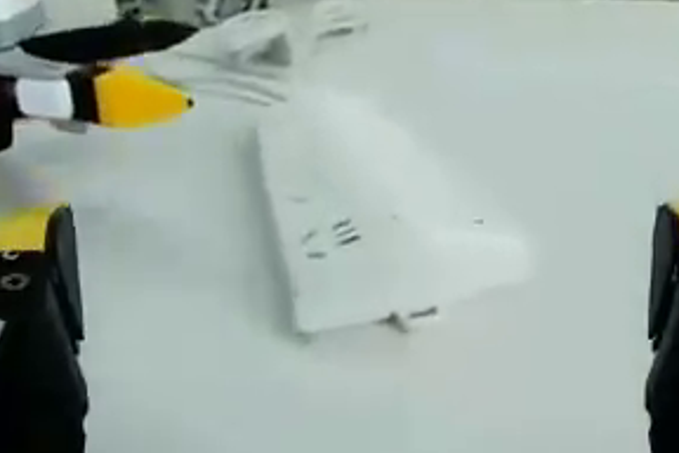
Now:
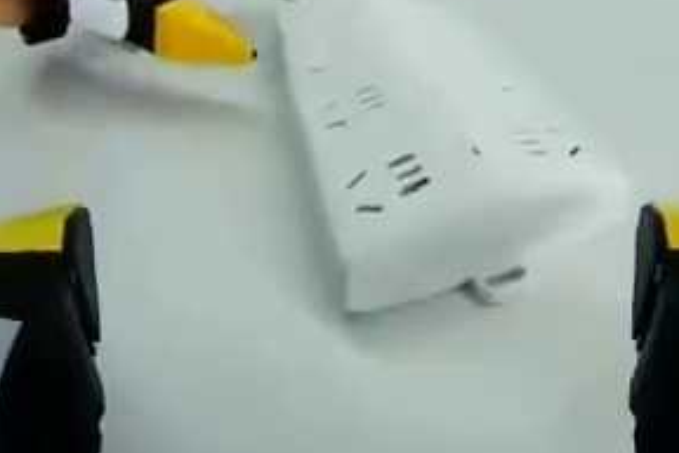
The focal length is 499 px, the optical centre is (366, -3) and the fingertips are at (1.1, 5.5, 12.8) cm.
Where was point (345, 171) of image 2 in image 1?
[301, 230]
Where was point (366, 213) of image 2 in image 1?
[314, 259]
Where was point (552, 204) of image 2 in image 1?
[460, 260]
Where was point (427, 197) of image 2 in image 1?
[358, 248]
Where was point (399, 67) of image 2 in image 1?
[349, 160]
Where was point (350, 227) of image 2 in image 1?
[301, 269]
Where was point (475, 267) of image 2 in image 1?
[398, 304]
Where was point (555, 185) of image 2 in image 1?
[462, 246]
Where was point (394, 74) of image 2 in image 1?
[345, 165]
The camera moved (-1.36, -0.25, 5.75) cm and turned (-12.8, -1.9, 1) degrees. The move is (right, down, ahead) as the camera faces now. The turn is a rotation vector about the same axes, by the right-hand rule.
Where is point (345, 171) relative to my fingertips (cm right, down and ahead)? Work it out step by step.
Same point in image 1: (301, 230)
Lens distortion: too large to triangulate
Estimated depth ~ 16.4 cm
Right of the camera ~ -0.7 cm
Down from the camera ~ 5.9 cm
From the fingertips = (right, down, depth) - fingertips = (-0.7, 5.9, 16.4) - (1.1, 5.5, 12.8) = (-1.8, 0.4, 3.6) cm
Would closing now pinch that exact spot? no
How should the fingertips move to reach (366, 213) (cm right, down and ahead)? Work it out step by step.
Same point in image 1: (314, 259)
Lens distortion: too large to triangulate
Estimated depth ~ 14.2 cm
Right of the camera ~ 0.0 cm
Down from the camera ~ 6.6 cm
From the fingertips = (right, down, depth) - fingertips = (0.0, 6.6, 14.2) - (1.1, 5.5, 12.8) = (-1.1, 1.1, 1.4) cm
Would closing now pinch that exact spot? maybe
